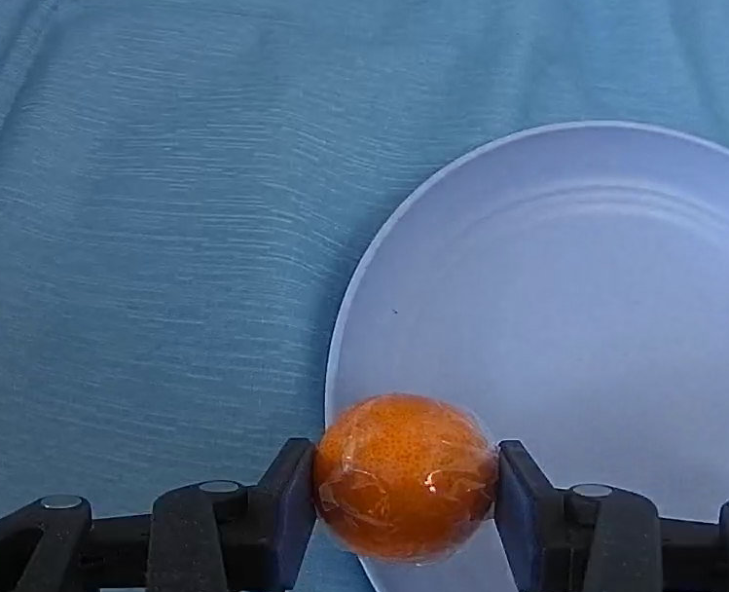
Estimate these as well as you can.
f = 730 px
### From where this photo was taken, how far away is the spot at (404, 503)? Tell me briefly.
It's about 4.8 in away.

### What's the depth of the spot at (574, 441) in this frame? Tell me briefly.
About 7.8 in from the camera.

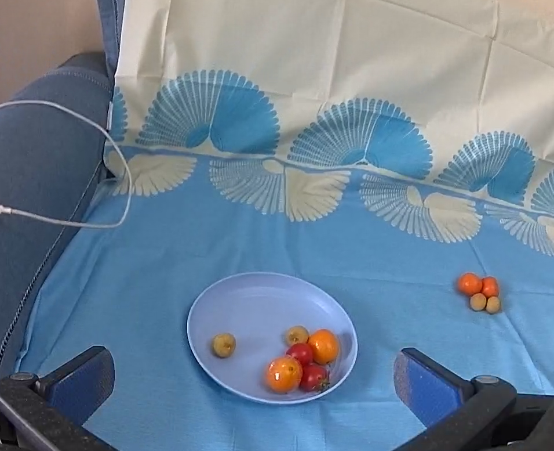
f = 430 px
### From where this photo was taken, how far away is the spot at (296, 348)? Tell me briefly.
It's about 17.7 in away.

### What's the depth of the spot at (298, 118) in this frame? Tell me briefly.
About 30.0 in from the camera.

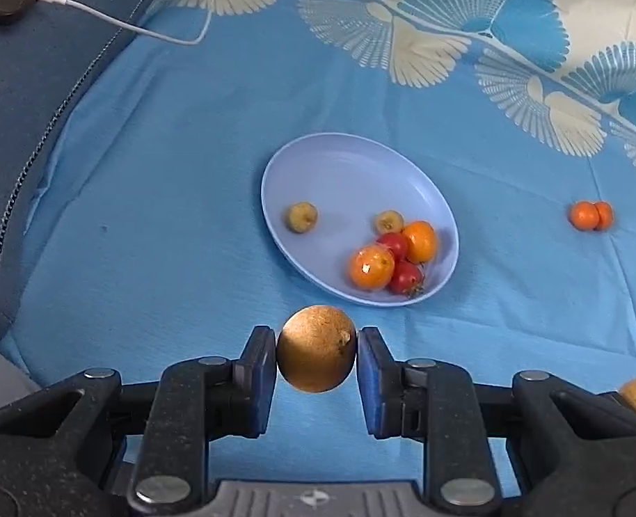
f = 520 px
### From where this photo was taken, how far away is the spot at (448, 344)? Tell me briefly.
It's about 17.3 in away.

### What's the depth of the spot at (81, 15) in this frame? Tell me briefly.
About 14.4 in from the camera.

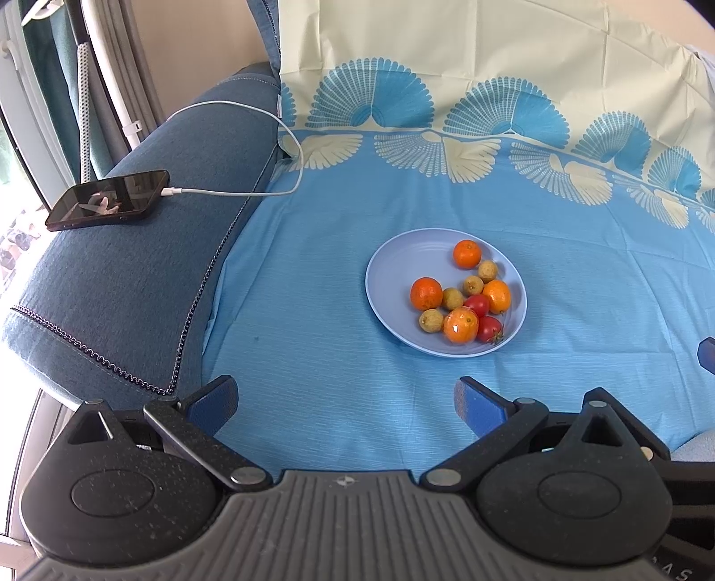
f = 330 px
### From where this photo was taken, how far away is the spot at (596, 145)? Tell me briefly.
It's about 19.6 in away.

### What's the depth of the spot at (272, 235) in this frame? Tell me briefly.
About 18.3 in from the camera.

